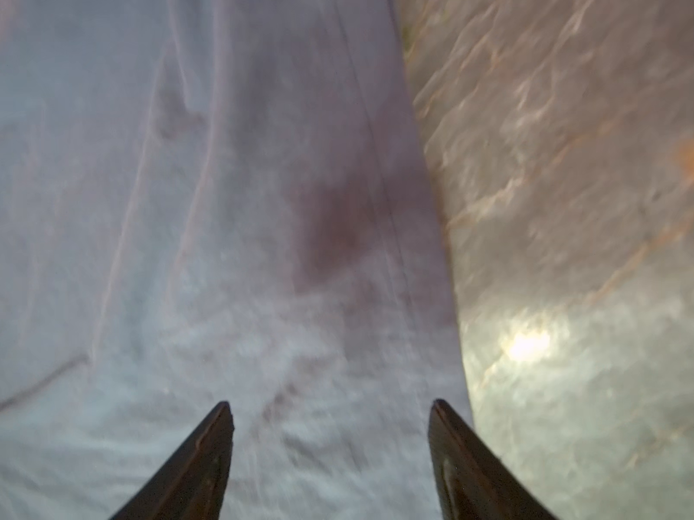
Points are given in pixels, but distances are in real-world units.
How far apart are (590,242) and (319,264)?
0.104 meters

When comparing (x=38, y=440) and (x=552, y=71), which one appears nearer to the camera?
(x=552, y=71)

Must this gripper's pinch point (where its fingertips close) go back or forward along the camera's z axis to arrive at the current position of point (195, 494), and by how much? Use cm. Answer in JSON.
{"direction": "back", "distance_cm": 2.6}

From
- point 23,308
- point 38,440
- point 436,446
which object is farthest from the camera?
point 38,440

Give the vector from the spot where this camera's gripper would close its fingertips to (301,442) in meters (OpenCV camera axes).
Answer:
(-0.019, 0.041, 0.059)

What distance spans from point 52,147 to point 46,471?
0.236 m

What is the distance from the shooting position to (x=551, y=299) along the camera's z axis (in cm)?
11.9

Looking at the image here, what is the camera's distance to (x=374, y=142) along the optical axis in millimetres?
121

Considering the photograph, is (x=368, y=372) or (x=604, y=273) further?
(x=368, y=372)

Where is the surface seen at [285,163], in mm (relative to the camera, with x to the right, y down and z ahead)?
(-28, -40, 129)

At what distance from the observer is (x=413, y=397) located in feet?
0.456

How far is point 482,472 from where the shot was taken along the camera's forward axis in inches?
2.81

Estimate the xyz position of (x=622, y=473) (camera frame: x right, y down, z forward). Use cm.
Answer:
(11.0, 8.0, 12.6)

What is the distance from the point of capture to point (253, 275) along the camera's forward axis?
142 mm

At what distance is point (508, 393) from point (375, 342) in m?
0.058

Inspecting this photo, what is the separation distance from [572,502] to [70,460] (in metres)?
0.316

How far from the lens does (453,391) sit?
135 millimetres

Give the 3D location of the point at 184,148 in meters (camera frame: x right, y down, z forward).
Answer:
(-0.080, -0.051, 0.137)

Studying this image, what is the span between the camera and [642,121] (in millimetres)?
103

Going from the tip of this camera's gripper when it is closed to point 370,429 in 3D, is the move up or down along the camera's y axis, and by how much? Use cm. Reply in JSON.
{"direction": "down", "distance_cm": 2.8}

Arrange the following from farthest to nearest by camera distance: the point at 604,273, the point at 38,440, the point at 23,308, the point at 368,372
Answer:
the point at 38,440, the point at 23,308, the point at 368,372, the point at 604,273

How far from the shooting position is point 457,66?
111 mm

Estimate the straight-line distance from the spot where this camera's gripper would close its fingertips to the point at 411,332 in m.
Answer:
0.055

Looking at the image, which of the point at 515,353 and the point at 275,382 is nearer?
the point at 515,353

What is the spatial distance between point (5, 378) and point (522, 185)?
14.27 inches

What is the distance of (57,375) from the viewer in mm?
191

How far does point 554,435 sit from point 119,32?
0.262 meters
